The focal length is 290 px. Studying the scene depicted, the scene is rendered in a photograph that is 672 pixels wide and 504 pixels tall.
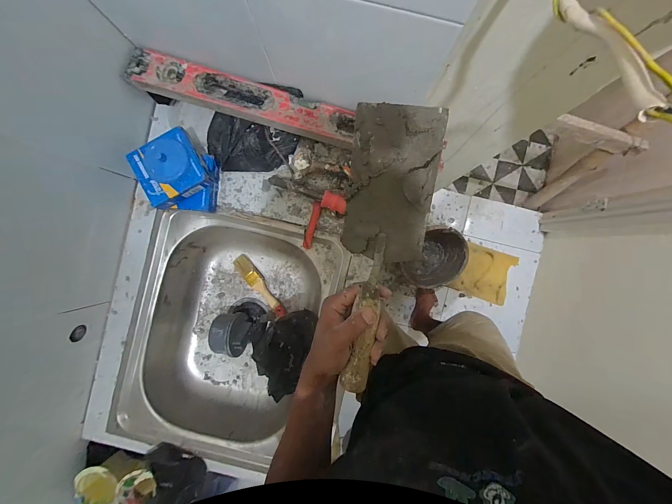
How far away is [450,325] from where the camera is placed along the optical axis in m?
0.85

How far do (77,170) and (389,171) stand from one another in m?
0.54

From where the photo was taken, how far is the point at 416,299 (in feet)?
4.59

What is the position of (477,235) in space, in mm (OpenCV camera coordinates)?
(703, -84, 1421)

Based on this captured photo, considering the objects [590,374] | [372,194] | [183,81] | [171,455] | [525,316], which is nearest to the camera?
[372,194]

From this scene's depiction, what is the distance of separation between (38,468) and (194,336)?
0.33 m

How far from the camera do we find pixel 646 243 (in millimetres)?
932

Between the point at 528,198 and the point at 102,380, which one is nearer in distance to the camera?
the point at 102,380

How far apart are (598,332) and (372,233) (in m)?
1.20

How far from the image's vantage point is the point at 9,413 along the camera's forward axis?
0.45 metres

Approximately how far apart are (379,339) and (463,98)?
1.266ft

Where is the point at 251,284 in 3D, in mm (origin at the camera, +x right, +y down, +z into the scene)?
(-204, 78, 691)

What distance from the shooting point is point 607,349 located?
1019 mm

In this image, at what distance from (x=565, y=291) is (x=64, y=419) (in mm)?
1614

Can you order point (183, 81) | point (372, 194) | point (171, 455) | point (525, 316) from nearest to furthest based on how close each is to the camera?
1. point (372, 194)
2. point (183, 81)
3. point (171, 455)
4. point (525, 316)

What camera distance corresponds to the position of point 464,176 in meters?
1.45

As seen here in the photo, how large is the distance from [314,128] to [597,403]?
1.33 m

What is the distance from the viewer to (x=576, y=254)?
116.2cm

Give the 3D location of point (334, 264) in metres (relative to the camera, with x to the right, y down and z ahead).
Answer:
(-0.002, 0.025, 0.577)

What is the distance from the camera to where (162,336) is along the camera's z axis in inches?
24.52

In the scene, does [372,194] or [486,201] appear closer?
[372,194]

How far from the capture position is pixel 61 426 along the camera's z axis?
0.54m

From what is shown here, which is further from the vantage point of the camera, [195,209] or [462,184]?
[462,184]
